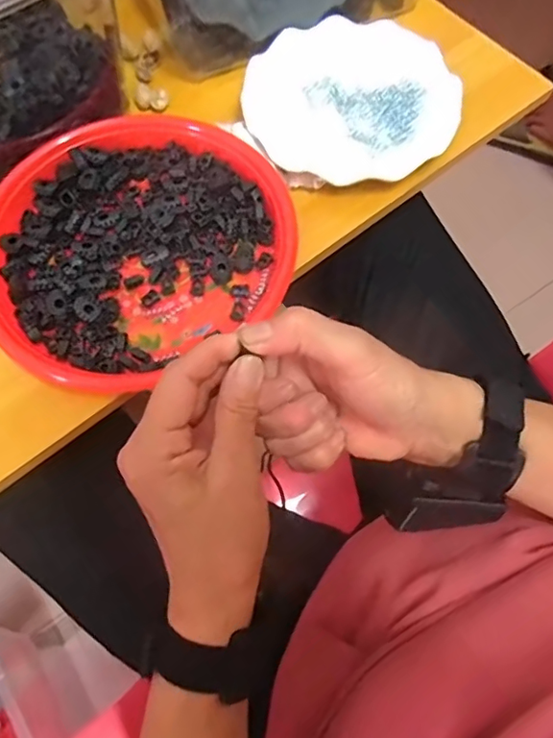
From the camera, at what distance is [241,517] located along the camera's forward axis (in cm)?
25.4

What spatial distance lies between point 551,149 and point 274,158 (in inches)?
34.63

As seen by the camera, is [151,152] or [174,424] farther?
[151,152]

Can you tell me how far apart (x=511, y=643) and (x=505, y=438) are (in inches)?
4.06

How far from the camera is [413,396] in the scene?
0.276 meters

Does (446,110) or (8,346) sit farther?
(446,110)

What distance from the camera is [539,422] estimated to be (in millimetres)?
301

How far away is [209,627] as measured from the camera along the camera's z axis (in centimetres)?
25.3

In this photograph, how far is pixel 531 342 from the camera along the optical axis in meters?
1.133

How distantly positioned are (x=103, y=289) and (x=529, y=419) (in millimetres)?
307

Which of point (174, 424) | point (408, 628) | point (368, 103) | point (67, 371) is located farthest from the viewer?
point (368, 103)

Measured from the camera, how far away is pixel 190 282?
1.381 ft

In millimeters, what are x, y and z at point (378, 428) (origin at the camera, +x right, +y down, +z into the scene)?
(54, 31, 290)

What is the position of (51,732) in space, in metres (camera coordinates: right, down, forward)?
(-0.201, 0.325, 0.494)

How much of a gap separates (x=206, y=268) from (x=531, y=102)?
0.356 meters

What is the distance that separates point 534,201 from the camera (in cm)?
108.4

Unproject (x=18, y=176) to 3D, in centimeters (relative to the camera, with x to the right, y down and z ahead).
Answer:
(-21.0, -15.7, 44.1)

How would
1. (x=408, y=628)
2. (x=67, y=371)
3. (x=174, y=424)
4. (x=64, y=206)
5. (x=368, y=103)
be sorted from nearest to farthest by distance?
(x=174, y=424) < (x=408, y=628) < (x=67, y=371) < (x=64, y=206) < (x=368, y=103)

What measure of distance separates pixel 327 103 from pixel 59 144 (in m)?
0.237

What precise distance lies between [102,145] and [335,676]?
1.417ft

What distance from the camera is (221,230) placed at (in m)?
0.432

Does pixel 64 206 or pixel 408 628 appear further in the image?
pixel 64 206

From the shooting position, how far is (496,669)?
27.8 centimetres
